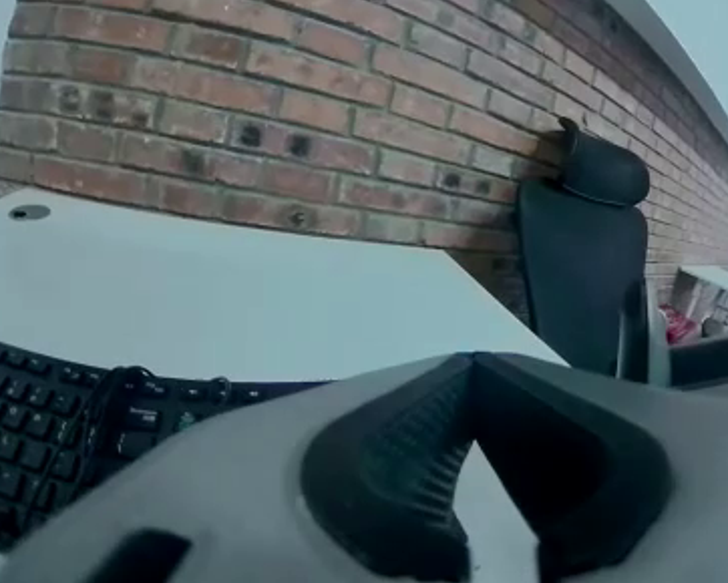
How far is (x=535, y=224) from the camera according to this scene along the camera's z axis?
0.454m

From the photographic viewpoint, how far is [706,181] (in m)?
0.762

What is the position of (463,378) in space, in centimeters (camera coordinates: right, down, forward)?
(3.3, 3.1, 10.3)

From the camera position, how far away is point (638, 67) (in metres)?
0.455

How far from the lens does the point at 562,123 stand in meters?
0.463

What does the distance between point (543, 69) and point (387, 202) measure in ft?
1.489

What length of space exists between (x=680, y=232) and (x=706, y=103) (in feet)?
1.999

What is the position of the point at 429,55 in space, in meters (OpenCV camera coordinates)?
(0.090, -0.406, 0.416)

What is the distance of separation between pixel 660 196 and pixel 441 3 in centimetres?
103.1

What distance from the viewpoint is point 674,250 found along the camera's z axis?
2.939 ft

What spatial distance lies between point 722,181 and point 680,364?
6.252 feet

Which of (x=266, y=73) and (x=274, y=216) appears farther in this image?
(x=274, y=216)

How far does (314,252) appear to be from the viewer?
492mm

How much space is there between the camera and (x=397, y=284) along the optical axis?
449 millimetres

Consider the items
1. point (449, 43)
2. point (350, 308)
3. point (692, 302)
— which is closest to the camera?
point (350, 308)

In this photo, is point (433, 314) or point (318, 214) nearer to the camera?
point (433, 314)

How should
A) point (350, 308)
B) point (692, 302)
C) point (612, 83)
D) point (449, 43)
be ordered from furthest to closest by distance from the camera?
point (692, 302), point (612, 83), point (449, 43), point (350, 308)

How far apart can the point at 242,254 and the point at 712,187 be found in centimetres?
193.6

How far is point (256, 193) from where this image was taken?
1.627ft

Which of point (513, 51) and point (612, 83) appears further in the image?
point (612, 83)

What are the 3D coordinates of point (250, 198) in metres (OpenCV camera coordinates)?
(-0.192, -0.145, 0.498)

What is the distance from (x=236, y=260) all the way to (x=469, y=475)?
0.363 metres

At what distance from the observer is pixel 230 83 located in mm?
402
